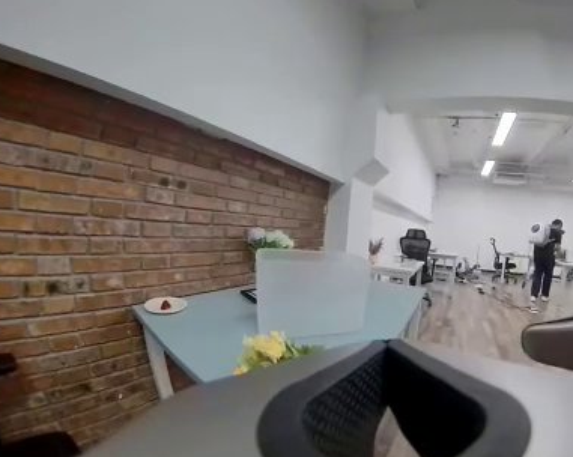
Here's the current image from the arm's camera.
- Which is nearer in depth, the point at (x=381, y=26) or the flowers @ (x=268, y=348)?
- The flowers @ (x=268, y=348)
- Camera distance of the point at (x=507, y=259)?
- 3.32 m
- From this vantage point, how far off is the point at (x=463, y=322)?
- 1.93 m
